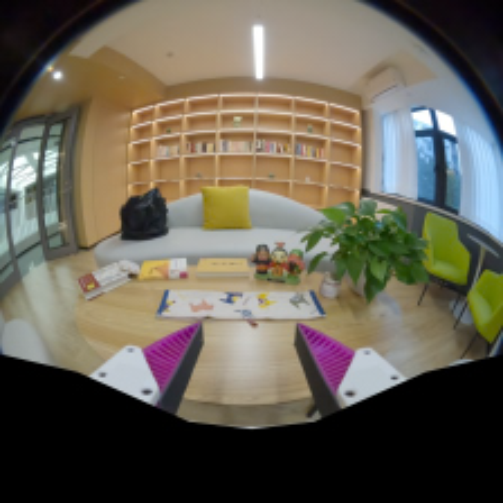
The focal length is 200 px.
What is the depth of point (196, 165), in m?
2.844
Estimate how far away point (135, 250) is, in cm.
107.8
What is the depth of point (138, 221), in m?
1.178
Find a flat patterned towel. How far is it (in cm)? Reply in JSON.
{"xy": [236, 304], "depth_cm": 57.8}
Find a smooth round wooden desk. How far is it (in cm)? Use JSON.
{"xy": [236, 355], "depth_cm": 39.6}
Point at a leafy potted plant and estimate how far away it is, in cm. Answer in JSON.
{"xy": [367, 243], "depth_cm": 49.2}
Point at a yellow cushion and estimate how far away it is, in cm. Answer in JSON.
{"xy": [225, 207], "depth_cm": 156.9}
